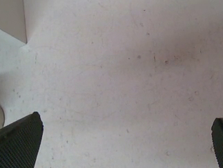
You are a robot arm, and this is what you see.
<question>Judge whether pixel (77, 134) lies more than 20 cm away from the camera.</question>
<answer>yep</answer>
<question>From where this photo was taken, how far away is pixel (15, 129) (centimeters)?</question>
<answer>Close to 12.9 cm.</answer>
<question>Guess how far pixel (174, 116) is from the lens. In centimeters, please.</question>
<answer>Depth: 21.4 cm.</answer>
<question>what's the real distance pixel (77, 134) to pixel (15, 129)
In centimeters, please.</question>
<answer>approx 12.0 cm</answer>
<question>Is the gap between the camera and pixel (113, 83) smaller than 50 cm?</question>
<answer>yep</answer>
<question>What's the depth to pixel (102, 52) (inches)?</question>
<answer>That's 10.1 in.</answer>
